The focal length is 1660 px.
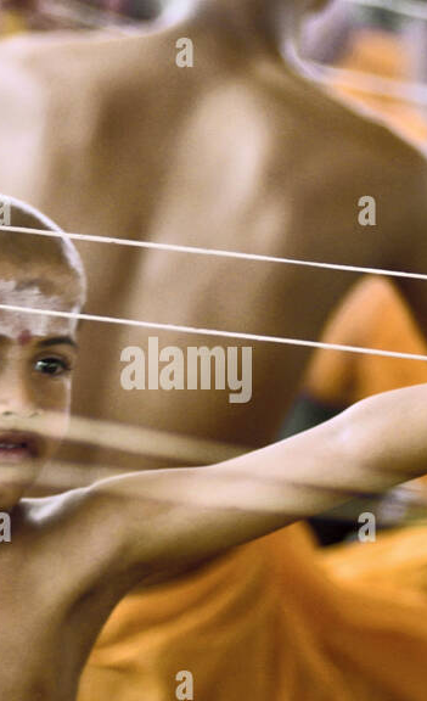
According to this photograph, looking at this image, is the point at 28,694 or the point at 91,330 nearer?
the point at 28,694

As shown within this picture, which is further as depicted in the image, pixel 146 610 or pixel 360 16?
pixel 360 16

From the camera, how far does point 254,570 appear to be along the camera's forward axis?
1744mm

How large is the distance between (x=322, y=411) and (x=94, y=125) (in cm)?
105

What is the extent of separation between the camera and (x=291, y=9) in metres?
1.61

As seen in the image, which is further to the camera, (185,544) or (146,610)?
(146,610)

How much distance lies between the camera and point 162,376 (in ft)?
5.18

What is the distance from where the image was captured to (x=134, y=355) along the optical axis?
1572mm

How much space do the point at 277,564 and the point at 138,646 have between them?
180 mm

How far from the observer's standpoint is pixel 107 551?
98 centimetres

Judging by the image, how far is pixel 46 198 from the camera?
59.8 inches

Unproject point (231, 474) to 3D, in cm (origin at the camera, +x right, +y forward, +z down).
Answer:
(1, 93, 7)

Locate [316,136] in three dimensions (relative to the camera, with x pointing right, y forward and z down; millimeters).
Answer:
(96, 1565, -199)

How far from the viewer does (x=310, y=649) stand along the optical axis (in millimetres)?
1800

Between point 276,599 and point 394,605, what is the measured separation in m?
0.17

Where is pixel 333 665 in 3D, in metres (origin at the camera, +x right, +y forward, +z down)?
(0.13, 1.83, 0.35)

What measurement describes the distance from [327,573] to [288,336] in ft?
1.23

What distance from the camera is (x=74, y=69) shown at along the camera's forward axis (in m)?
1.55

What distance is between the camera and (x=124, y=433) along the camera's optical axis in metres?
1.54

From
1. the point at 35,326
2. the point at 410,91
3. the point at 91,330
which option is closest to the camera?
the point at 35,326

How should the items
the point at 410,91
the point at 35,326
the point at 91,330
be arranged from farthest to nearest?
the point at 410,91, the point at 91,330, the point at 35,326

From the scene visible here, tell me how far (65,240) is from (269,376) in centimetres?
65

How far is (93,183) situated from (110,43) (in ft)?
0.47
